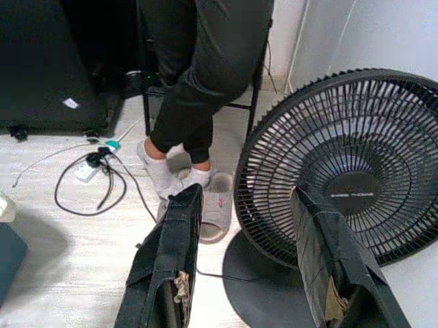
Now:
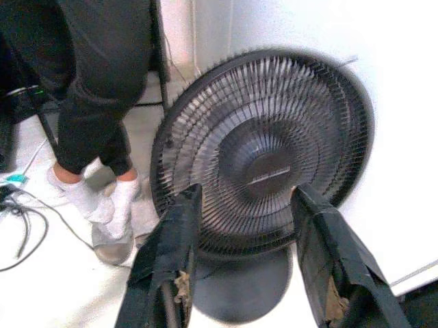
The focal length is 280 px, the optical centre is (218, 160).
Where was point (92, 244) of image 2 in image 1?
[156, 217]
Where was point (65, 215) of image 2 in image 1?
[141, 185]
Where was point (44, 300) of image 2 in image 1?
[109, 251]
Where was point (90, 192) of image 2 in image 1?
[167, 171]
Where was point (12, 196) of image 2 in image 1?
[106, 157]
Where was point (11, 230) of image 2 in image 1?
[98, 185]
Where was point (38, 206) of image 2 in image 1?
[122, 172]
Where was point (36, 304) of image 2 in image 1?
[102, 252]
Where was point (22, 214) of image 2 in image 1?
[109, 175]
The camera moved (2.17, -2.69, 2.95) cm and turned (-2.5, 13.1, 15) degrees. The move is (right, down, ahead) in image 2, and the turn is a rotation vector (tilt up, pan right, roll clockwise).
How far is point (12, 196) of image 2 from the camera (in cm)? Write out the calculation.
In image 1: (106, 157)
Lens distortion: small
Corrected for the turn = (106, 157) rotated by (2.5, -13.1, -15) degrees = (26, 186)
Parallax in x = 26 − 12 = 14 px
Pixels from centre = 26 − 218 = -192 px
Depth = (focal length × move right − pixels from centre × move ahead) / parallax = (280 × 2.17 − (-192) × 2.95) / 14 = (607.6 − (-566.4)) / 14 = 1174 / 14 = 83.9 cm
